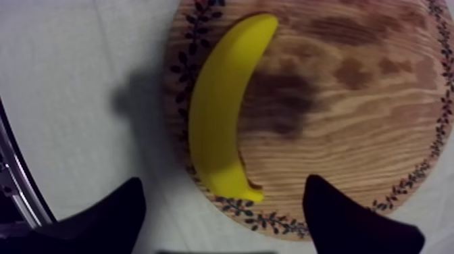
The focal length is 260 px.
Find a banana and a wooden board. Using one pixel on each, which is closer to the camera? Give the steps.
Banana: at (235, 55), depth ≈ 16.3 cm
Wooden board: at (346, 117), depth ≈ 21.8 cm
Compare the depths: 16.3 < 21.8
Closer: banana
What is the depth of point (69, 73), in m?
0.185
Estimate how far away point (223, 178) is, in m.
0.187
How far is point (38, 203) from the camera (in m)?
0.226
